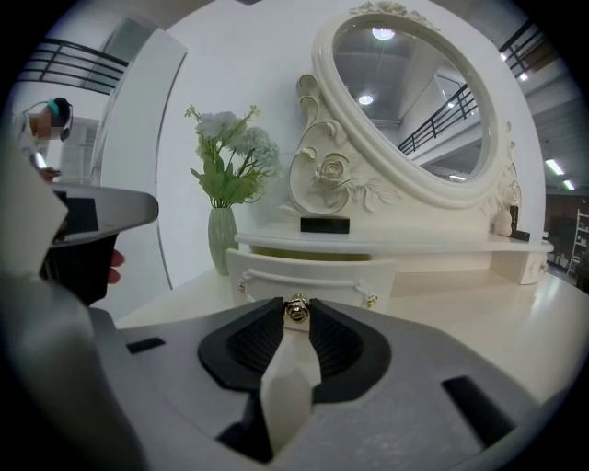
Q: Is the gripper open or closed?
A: Closed, or nearly so
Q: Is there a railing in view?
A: Yes, there is a dark railing in the background.
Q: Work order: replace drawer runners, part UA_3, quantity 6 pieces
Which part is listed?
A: UA_3
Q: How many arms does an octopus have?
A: Eight arms
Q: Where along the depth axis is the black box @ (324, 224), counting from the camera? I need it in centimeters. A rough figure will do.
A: 17 cm
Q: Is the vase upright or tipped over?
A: The vase is standing upright.
